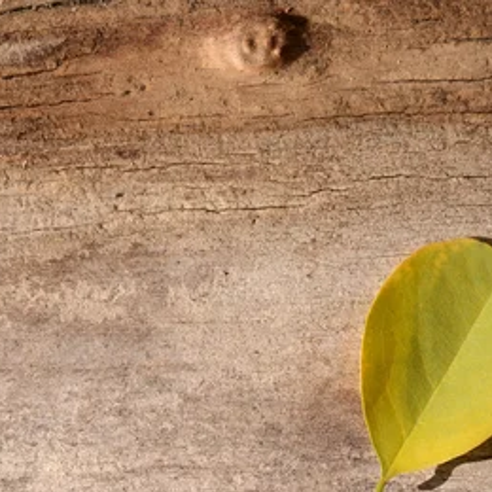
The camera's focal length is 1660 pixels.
* **the knot in wood near (260, 44) depth estimate (meters):** 0.352
* **line length the yellow leaf near (447, 354) to the knot in wood near (260, 44) (meters):** 0.077
* **true width of the knot in wood near (260, 44) (meters):** 0.012
